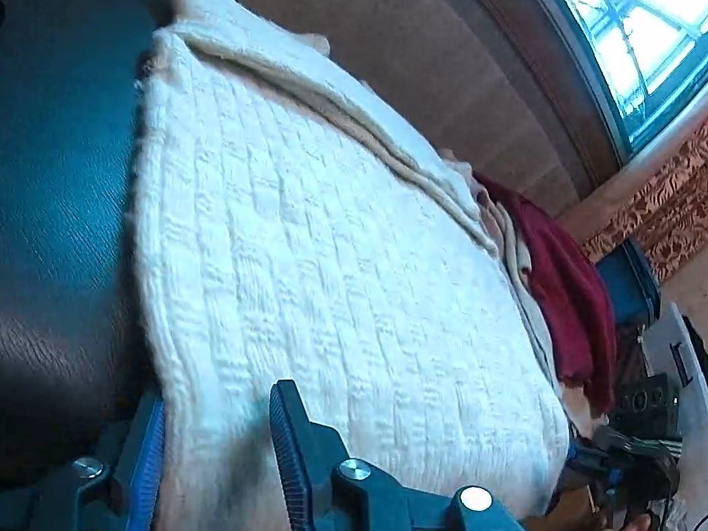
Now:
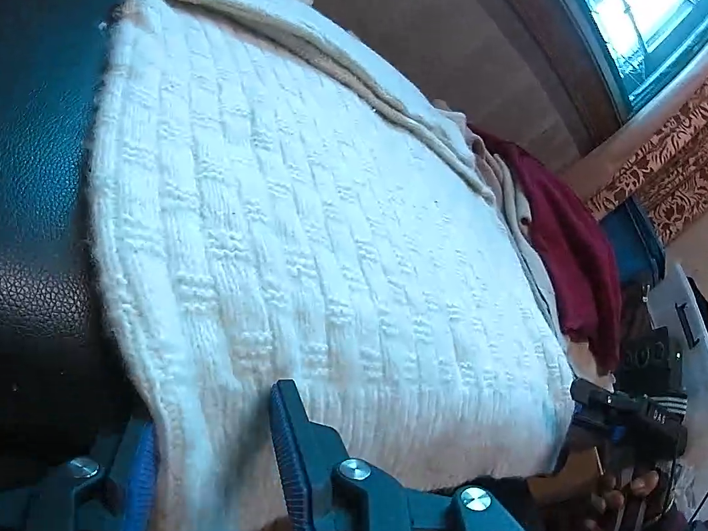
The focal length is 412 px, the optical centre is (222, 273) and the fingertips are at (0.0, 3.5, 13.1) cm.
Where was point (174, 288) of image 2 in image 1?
[217, 371]
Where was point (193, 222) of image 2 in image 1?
[231, 304]
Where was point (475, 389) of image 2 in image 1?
[475, 446]
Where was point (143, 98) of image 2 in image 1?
[180, 168]
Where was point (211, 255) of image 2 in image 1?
[247, 338]
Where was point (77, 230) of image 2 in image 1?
[124, 307]
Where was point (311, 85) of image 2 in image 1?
[331, 147]
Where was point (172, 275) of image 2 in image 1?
[215, 358]
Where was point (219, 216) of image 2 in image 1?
[254, 298]
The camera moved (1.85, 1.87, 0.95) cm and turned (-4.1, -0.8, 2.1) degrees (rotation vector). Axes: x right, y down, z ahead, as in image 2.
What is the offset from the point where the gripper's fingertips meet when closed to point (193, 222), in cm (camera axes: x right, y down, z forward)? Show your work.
In image 1: (231, 304)
Lens distortion: small
Corrected for the turn = (231, 304) rotated by (4.1, 0.8, -2.1) degrees = (237, 274)
Disparity in y = 274 − 222 = 52 px
Pixels from centre = 274 − 273 = 1 px
Depth = (focal length × move down − pixels from centre × move ahead) ÷ disparity = (412 × 1.87 − 1 × 0.95) ÷ 52 = (770.44 − 0.95) ÷ 52 = 769.49 ÷ 52 = 14.8 cm
Right of the camera = (x − centre x) × depth ÷ focal length = (193 − 222) × 14.8 ÷ 412 = -1.0 cm
Down from the camera = (y − centre y) × depth ÷ focal length = (222 − 273) × 14.8 ÷ 412 = -1.8 cm
From the fingertips = (right, down, depth) − fingertips = (-1.0, -1.8, 14.8) − (0.0, 3.5, 13.1) = (-1.0, -5.3, 1.7) cm
Between the fingers? no
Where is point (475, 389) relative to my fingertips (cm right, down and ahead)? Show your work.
In image 1: (475, 446)
Lens distortion: too large to triangulate
Estimated depth ≈ 18.7 cm
Right of the camera ≈ 13.7 cm
Down from the camera ≈ 6.3 cm
From the fingertips = (right, down, depth) − fingertips = (13.7, 6.3, 18.7) − (0.0, 3.5, 13.1) = (13.7, 2.8, 5.6) cm
Between the fingers? no
